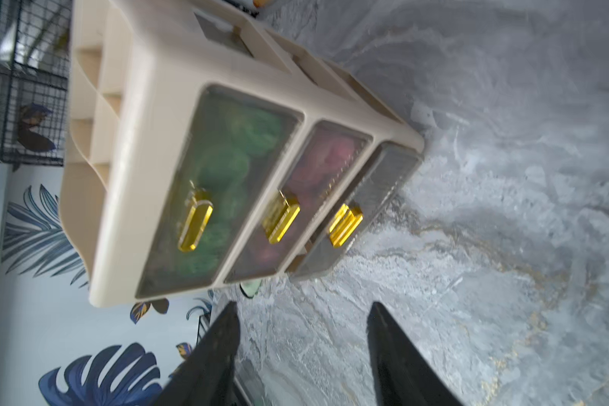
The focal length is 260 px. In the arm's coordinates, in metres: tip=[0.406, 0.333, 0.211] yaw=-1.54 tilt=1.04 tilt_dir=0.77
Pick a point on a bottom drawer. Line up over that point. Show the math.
Bottom drawer: at (391, 164)
Spot straight below the gripper: (478, 272)
Offset right in the picture ~ -0.041 m
Offset up in the picture ~ 0.087 m
Picture right, in the arm's axes = (cos(yaw), sin(yaw)) = (cos(-1.54), sin(-1.54)) = (0.031, -1.000)
Picture up, in the arm's axes = (-sin(yaw), cos(yaw)) = (1.000, 0.031)
Move = offset right * picture right + offset up * picture up = -0.041 * (0.031, -1.000) + 0.087 * (1.000, 0.031) = (0.086, 0.044) m
New position = tip + move = (0.406, 0.333) + (0.086, 0.044) = (0.492, 0.377) m
Length of the move = sqrt(0.086**2 + 0.044**2) = 0.097 m
Lined up already (within 0.02 m)? 0.097 >= 0.02, so no
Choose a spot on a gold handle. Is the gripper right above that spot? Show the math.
Gold handle: at (348, 217)
Spot straight below the gripper: (478, 272)
Offset right in the picture ~ -0.088 m
Offset up in the picture ~ 0.045 m
Picture right, in the arm's axes = (cos(yaw), sin(yaw)) = (cos(-1.54), sin(-1.54)) = (0.031, -1.000)
Picture up, in the arm's axes = (-sin(yaw), cos(yaw)) = (1.000, 0.031)
Move = offset right * picture right + offset up * picture up = -0.088 * (0.031, -1.000) + 0.045 * (1.000, 0.031) = (0.042, 0.089) m
New position = tip + move = (0.406, 0.333) + (0.042, 0.089) = (0.448, 0.422) m
Length of the move = sqrt(0.042**2 + 0.089**2) = 0.098 m
Lined up (within 0.02 m)? 0.098 >= 0.02, so no
